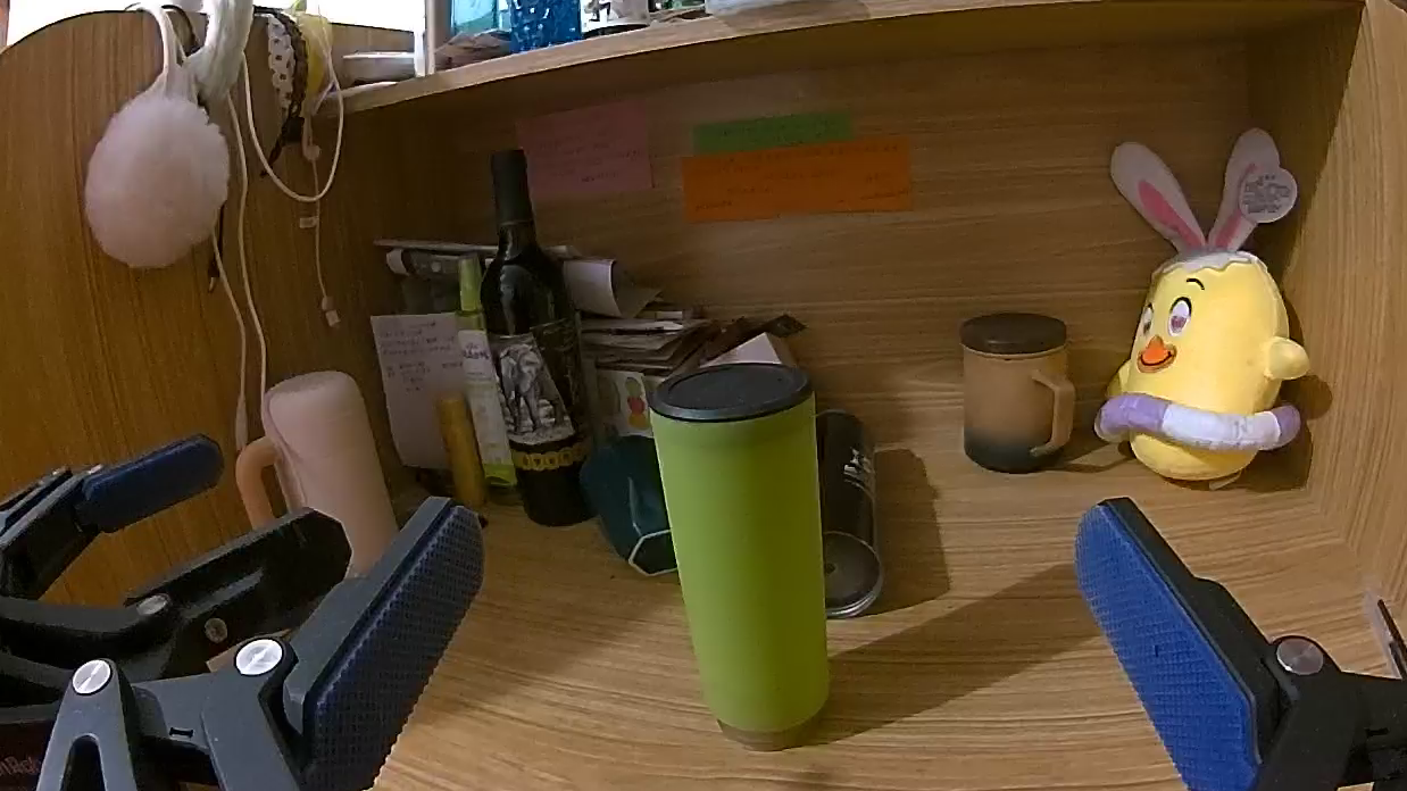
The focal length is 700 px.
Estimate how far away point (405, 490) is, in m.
0.586
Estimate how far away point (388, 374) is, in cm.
56.6
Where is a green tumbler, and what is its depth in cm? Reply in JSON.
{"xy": [737, 429], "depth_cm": 24.9}
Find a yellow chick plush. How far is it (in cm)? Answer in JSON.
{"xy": [1191, 398], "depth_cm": 43.2}
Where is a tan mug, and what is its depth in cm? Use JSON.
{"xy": [1015, 357], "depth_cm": 51.9}
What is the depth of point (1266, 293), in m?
0.420
